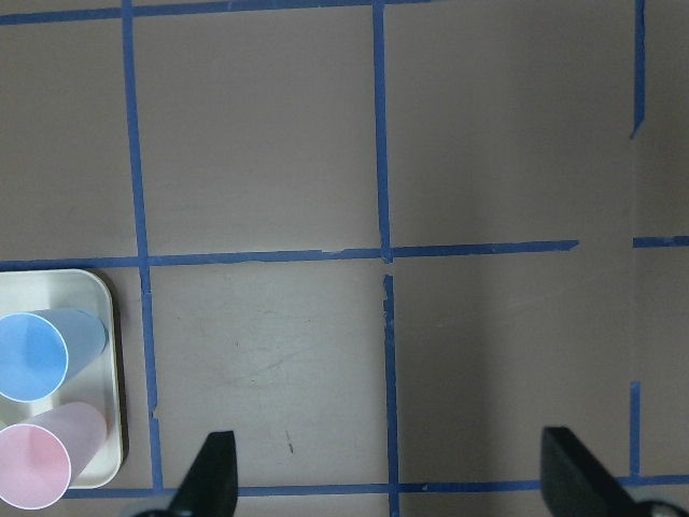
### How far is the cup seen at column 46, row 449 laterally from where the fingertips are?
Left: 29.3 cm

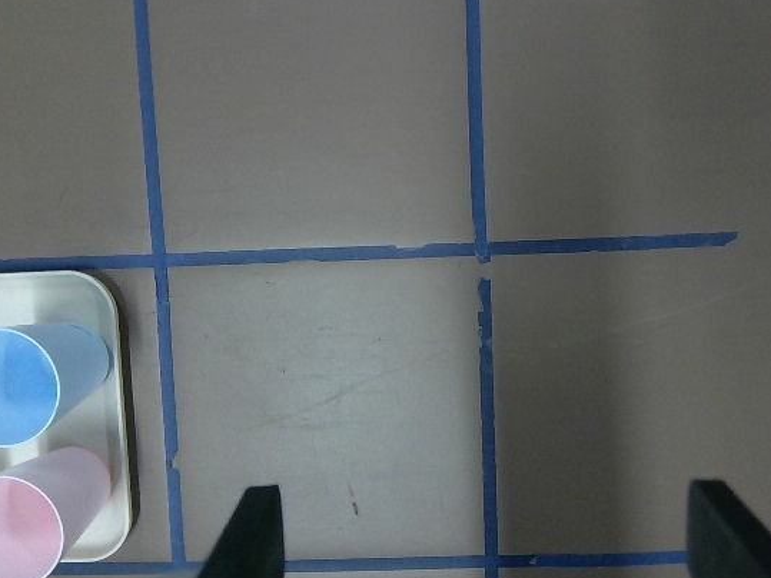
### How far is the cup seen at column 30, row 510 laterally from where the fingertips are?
Left: 29.3 cm

